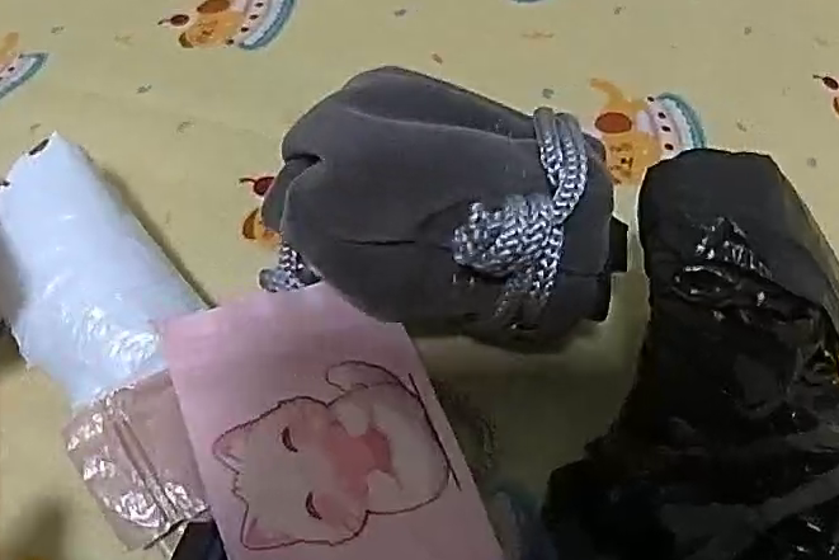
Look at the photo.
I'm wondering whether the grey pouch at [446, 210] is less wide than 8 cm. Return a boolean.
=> true
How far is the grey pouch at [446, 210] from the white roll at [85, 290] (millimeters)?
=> about 66 mm
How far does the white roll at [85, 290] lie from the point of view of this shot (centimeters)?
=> about 13.3 cm
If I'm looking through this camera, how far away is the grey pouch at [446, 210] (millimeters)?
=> about 115 mm
